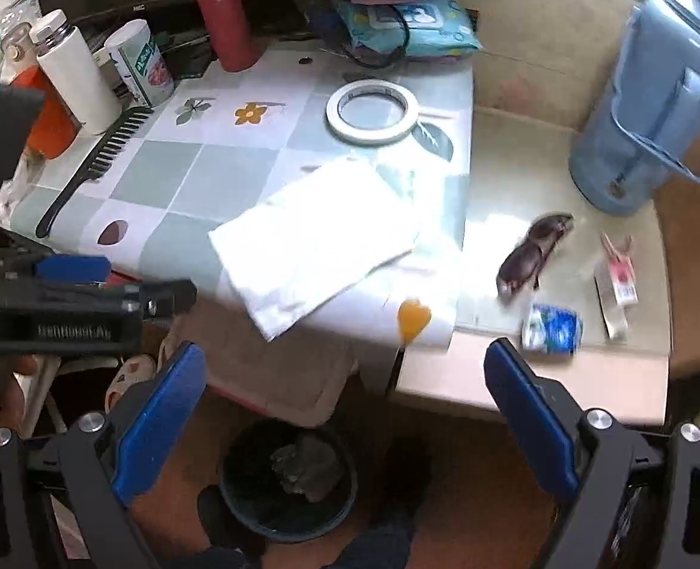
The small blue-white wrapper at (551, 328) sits 15.2 in from the camera.
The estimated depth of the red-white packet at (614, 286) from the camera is 15.0 in.
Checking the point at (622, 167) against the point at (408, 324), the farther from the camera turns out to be the point at (622, 167).
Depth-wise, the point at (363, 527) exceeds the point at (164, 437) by 28.9 in.
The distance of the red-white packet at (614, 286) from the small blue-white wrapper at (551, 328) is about 4.2 in.
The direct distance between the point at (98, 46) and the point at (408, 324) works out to 26.5 in.
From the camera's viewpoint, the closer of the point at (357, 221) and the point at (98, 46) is the point at (357, 221).
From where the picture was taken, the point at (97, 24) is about 15.7 in away.
